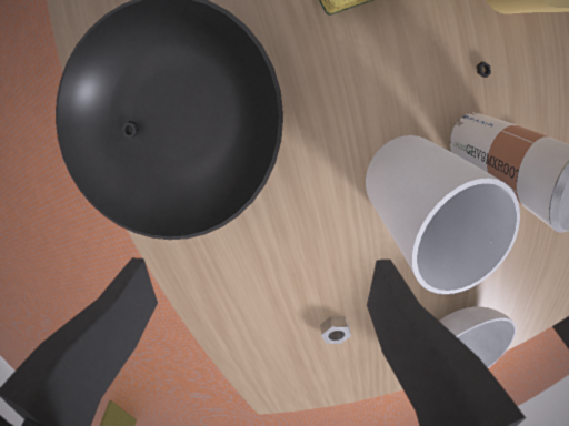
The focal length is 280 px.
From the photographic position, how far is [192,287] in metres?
0.300

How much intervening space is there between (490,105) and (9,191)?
1.899m

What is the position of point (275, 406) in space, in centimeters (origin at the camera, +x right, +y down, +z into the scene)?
(-1.7, 35.2, 43.3)

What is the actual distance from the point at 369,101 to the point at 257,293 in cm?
22.3

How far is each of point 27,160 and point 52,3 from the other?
4.300ft

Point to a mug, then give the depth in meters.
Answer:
(459, 225), 0.203 meters

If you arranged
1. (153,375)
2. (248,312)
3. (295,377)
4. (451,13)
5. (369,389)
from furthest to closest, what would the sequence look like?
(153,375), (369,389), (295,377), (248,312), (451,13)

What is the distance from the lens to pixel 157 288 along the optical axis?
1281mm

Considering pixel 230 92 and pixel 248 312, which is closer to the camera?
pixel 230 92

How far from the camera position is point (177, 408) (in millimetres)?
1948

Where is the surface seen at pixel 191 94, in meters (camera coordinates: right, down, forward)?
(-0.074, -0.095, 0.206)

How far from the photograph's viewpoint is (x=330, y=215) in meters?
0.259

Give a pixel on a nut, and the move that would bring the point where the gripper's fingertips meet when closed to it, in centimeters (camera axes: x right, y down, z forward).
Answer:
[335,325], offset (6.8, 10.1, 20.1)

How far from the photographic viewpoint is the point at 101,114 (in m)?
0.198

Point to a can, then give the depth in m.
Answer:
(519,163), 0.134 m

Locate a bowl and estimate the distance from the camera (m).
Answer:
[179,112], 0.212 m

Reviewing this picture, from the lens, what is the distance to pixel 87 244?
1.173 metres

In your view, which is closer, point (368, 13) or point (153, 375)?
point (368, 13)

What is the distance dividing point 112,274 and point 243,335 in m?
1.246

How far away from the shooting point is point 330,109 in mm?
216

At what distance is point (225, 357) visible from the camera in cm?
36.0
